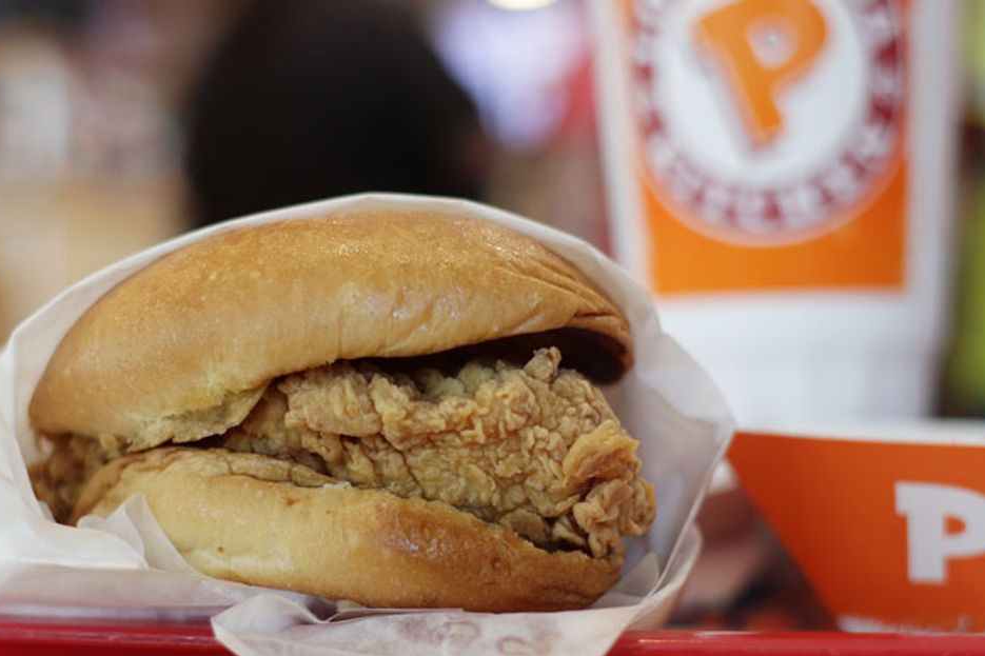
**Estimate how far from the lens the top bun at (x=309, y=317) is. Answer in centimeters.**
around 35 cm

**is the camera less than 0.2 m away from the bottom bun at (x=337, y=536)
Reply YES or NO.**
NO

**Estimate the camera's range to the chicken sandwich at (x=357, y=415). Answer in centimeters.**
around 36 cm

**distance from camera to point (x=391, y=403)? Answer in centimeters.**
around 36 cm

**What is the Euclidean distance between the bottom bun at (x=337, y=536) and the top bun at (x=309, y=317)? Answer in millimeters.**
around 41 mm

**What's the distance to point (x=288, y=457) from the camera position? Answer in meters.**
around 0.38 m

